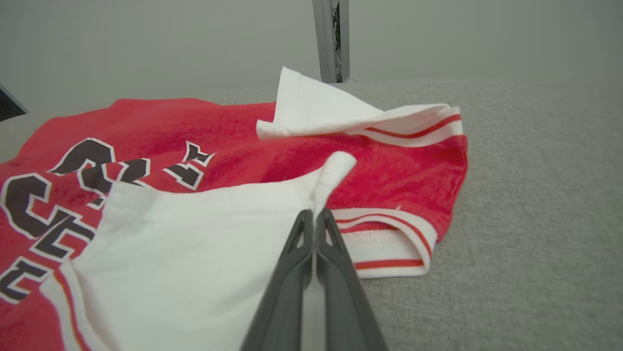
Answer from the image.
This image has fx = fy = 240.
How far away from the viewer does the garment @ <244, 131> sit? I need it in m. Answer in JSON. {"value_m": 0.193}
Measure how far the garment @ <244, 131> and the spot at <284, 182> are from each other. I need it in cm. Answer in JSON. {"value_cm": 7.4}
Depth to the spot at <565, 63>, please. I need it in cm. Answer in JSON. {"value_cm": 44.7}
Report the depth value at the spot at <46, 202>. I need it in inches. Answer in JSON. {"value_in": 5.7}
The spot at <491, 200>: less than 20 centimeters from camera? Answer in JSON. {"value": true}
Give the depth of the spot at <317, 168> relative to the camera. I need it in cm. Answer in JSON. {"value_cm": 15.5}
